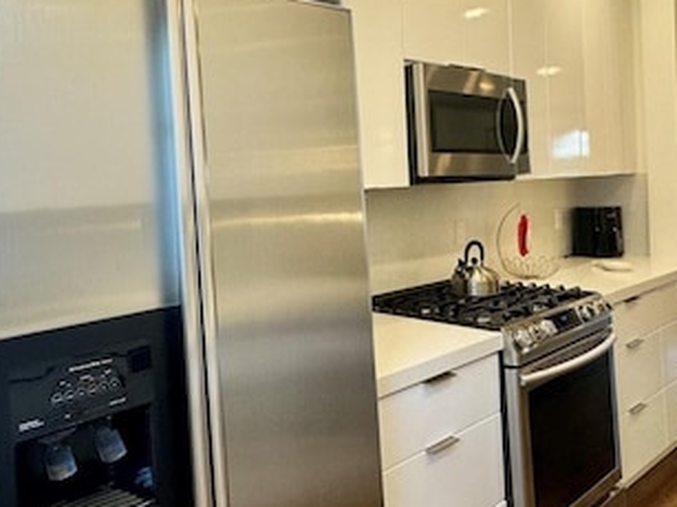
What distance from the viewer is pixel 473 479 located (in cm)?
201

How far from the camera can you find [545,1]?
122 inches

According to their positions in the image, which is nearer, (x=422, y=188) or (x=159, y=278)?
(x=159, y=278)

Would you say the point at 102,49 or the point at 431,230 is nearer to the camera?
the point at 102,49

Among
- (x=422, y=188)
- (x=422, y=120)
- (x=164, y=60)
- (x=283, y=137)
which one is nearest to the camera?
(x=164, y=60)

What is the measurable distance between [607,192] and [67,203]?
12.2 ft

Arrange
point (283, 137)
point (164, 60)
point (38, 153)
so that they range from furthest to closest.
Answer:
point (283, 137)
point (164, 60)
point (38, 153)

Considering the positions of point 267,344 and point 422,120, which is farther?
point 422,120

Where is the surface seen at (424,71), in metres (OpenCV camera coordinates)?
(0.28, -0.63, 2.26)

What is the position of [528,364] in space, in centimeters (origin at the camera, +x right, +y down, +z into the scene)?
(55, 33, 214)

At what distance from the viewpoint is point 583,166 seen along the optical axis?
3410mm

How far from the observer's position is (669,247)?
392 cm

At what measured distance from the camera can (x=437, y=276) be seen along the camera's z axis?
119 inches

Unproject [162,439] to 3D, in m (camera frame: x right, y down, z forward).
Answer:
(-0.31, 0.32, 1.09)

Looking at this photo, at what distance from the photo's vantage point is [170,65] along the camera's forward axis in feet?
3.44

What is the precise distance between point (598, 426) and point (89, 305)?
213 centimetres

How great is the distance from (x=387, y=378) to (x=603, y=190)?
115 inches

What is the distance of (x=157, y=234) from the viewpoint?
1.06 m

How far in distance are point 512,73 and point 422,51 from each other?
26.6 inches

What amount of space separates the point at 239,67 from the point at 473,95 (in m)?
1.50

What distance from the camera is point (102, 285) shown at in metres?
0.98

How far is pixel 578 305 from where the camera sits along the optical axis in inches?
98.6

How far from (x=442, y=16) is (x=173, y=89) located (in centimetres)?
163
